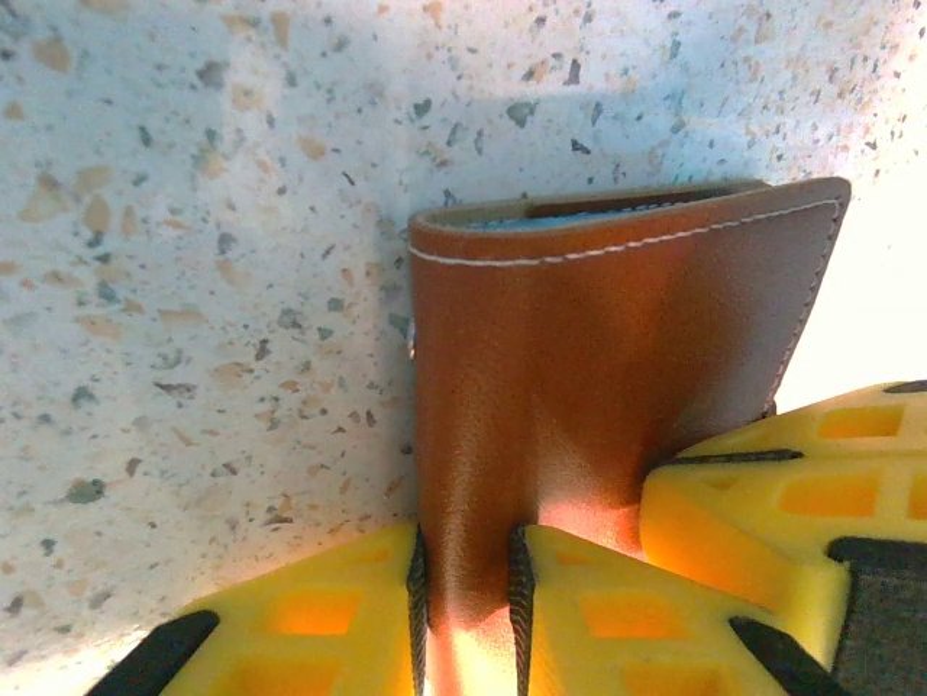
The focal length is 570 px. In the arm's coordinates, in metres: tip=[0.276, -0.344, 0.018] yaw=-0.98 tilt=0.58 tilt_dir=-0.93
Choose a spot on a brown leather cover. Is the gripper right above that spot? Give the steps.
Brown leather cover: pixel (590, 347)
Where the gripper would land: (471, 554)
Gap right in the picture ≈ 0.012 m
Gap up in the picture ≈ 0.039 m
Picture right, in the arm's axes = (cos(yaw), sin(yaw)) = (cos(-0.98), sin(-0.98)) = (0.557, -0.830)
Picture up, in the arm's axes = (-sin(yaw), cos(yaw)) = (0.830, 0.557)
Move = gap right * picture right + gap up * picture up = 0.012 * (0.557, -0.830) + 0.039 * (0.830, 0.557) = (0.039, 0.012) m
New position = tip + move = (0.276, -0.344) + (0.039, 0.012) = (0.315, -0.332) m
Distance to move = sqrt(0.039^2 + 0.012^2) = 0.041 m
Lined up (within 0.02 m)? 0.041 >= 0.02, so no
